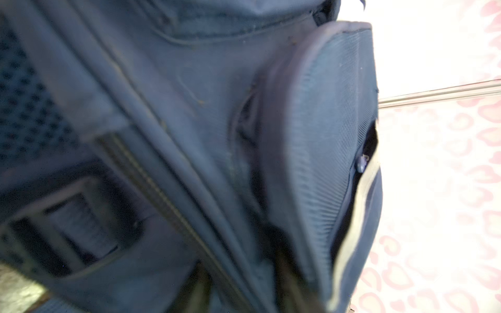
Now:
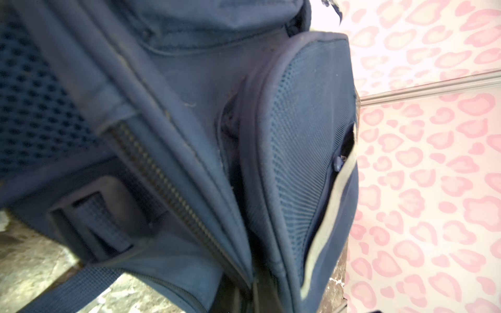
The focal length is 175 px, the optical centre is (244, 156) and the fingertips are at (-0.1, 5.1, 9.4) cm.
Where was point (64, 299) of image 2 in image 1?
out of view
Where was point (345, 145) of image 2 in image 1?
[366, 143]
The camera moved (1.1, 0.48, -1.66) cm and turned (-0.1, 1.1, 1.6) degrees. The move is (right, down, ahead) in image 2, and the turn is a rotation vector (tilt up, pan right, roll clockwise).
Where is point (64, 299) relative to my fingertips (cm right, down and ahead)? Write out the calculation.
Same point in image 1: out of view, so can't triangulate
Depth ≈ 11.6 cm
Right of the camera ≈ -12.0 cm
Down from the camera ≈ 8.9 cm
Offset = (right, down, depth) - fingertips = (-12.0, 8.9, 11.6) - (-0.1, 5.1, 9.4) = (-11.9, 3.8, 2.2) cm
Between the fingers? no
